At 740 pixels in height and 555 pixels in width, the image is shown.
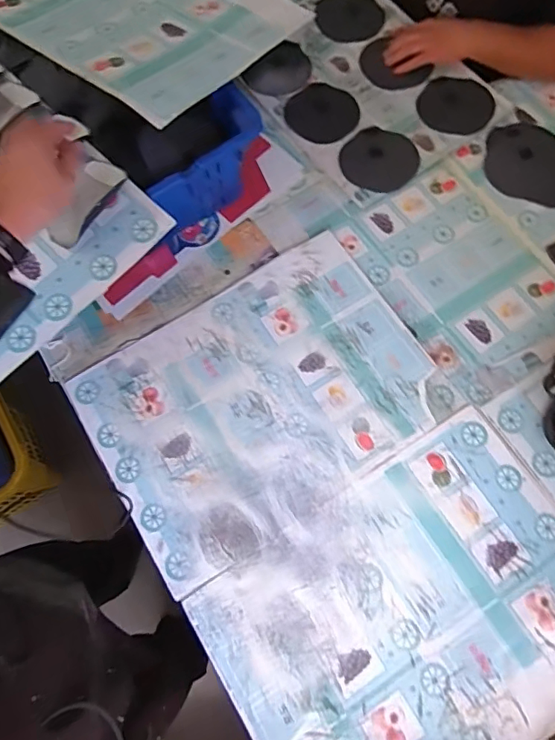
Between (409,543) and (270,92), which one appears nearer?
(409,543)

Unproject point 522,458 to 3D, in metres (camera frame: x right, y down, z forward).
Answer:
(0.382, 0.137, 0.796)

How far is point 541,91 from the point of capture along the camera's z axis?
3.373ft

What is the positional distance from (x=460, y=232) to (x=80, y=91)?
0.691 m

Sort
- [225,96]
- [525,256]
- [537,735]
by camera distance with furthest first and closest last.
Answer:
[525,256]
[225,96]
[537,735]

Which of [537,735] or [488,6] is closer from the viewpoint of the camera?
[537,735]

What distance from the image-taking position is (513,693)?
2.273 feet

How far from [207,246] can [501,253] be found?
537mm

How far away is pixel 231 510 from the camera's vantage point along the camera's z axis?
77.3cm

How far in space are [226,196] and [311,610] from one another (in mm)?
710

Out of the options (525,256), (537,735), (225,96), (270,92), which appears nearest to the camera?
(537,735)

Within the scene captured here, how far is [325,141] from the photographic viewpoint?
98.4cm

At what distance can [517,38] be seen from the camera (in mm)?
999

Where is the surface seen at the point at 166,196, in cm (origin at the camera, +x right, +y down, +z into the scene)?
(-17.6, -27.6, 78.3)

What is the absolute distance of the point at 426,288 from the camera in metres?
0.890

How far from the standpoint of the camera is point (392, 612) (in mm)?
724

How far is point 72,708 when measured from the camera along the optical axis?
0.480m

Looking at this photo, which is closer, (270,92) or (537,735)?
(537,735)

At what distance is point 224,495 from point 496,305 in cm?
56.5

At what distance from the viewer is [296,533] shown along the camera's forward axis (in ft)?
2.489

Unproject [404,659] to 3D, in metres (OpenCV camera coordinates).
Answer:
(0.175, 0.401, 0.711)

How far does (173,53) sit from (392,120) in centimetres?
44.0

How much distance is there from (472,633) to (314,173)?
0.818 meters
